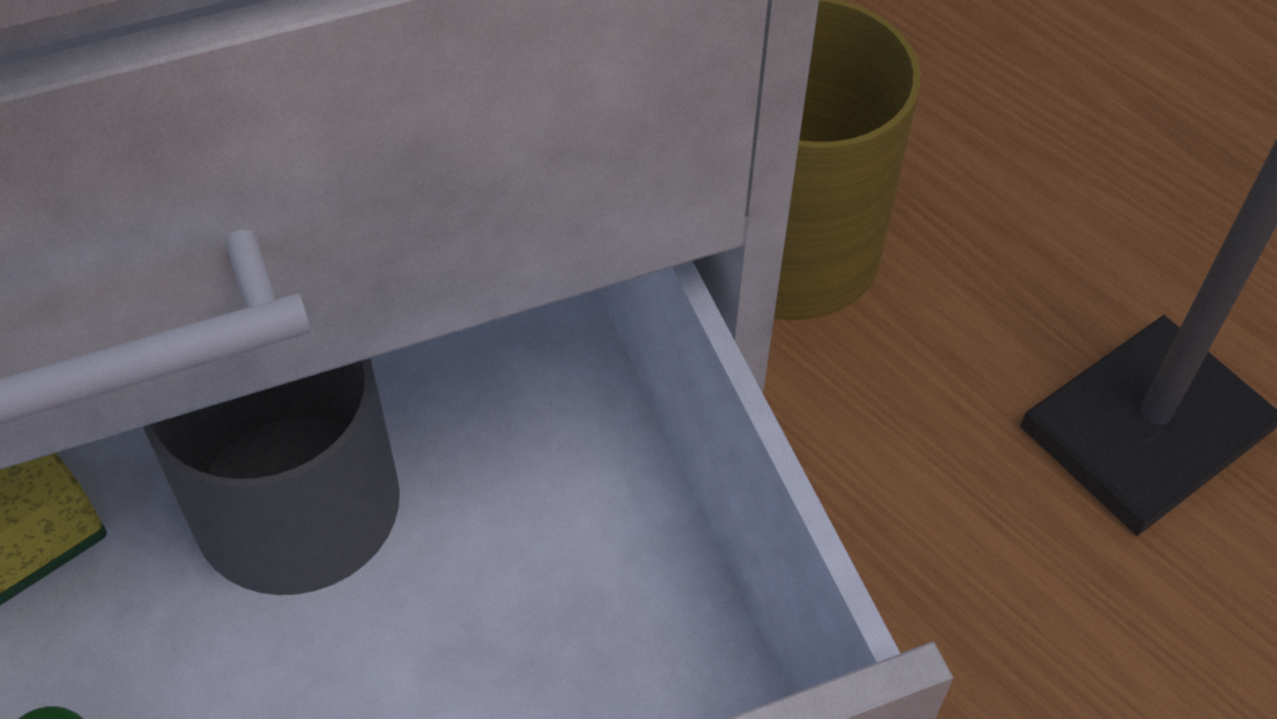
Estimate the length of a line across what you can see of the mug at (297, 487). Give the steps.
True size: about 7.8 cm
Endpoints: (187, 521), (393, 459)
Size in the image = sqrt((393 - 187)^2 + (521 - 459)^2) = 215 px
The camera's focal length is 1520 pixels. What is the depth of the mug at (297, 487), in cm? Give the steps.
Distance from the camera = focal length * true size / size in the image = 1520 * 7.8 / 215 = 55.1 cm
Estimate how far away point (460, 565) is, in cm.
59.5
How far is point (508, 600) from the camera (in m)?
0.59
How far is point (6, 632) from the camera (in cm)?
57.6
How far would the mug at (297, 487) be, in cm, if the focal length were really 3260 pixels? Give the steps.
Distance from the camera = focal length * true size / size in the image = 3260 * 7.8 / 215 = 118.3 cm
